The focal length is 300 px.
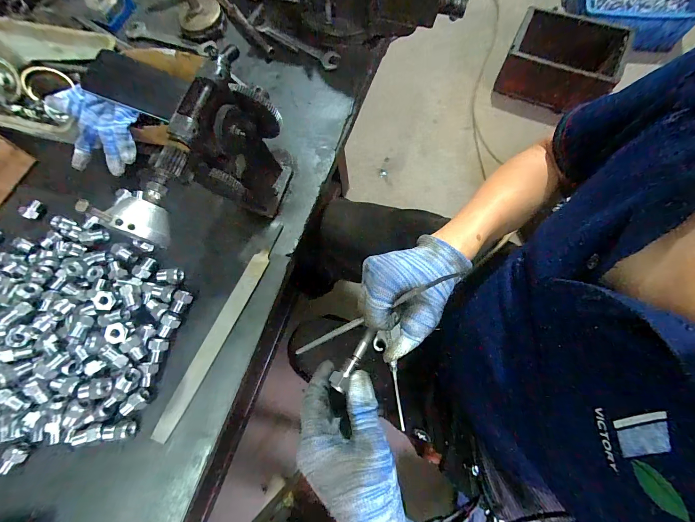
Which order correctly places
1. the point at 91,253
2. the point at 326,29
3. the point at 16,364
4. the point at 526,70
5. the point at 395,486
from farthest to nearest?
the point at 526,70
the point at 326,29
the point at 91,253
the point at 16,364
the point at 395,486

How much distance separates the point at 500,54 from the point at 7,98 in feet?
5.508

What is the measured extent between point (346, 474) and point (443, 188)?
3.419ft

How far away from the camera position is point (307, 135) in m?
0.472

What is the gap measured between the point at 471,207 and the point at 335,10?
412mm

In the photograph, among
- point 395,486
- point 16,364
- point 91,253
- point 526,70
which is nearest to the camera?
point 395,486

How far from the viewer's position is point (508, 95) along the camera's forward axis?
1138 mm

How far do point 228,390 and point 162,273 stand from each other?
178 millimetres

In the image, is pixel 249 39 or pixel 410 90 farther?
pixel 410 90

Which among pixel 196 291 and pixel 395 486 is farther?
pixel 196 291

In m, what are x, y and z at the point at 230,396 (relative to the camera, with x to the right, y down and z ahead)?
(-0.151, 0.174, 0.390)

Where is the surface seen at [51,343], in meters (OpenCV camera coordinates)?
(-0.355, 0.098, 0.362)

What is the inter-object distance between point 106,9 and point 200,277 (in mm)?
543

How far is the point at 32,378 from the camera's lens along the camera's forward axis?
0.340 meters

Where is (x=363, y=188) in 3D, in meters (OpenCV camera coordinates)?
(0.059, -0.266, 1.104)

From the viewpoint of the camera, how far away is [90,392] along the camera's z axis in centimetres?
34.9

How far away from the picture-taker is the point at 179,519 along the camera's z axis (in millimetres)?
346

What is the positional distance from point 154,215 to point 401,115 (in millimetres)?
1124

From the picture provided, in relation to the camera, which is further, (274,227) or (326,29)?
(326,29)

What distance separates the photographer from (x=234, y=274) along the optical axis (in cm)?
42.3

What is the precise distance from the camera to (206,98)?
0.298 metres

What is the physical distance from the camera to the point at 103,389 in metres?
0.352

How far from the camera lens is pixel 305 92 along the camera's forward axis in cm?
48.8
